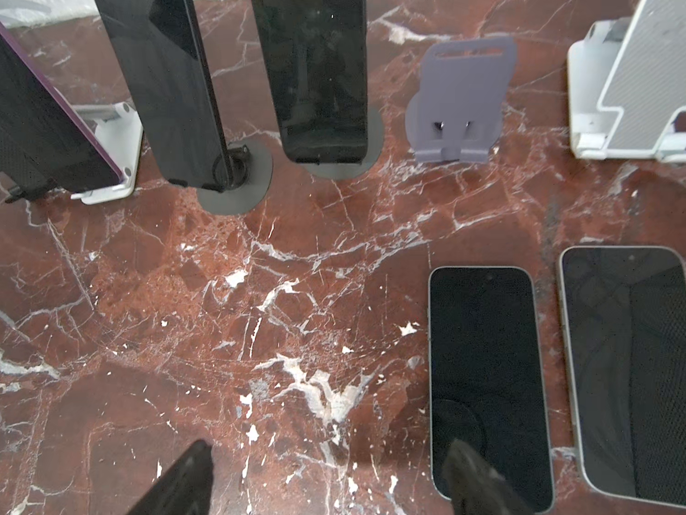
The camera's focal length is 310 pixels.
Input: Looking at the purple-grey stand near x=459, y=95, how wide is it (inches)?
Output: Close to 2.5 inches.
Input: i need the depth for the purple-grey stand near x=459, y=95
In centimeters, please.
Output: Approximately 22.4 centimeters.
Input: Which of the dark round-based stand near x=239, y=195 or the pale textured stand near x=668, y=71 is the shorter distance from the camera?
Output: I'd say the pale textured stand.
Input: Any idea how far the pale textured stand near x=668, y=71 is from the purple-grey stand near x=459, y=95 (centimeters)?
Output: Roughly 12.5 centimeters.
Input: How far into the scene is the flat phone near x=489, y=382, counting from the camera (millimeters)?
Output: I'd say 212 millimeters.
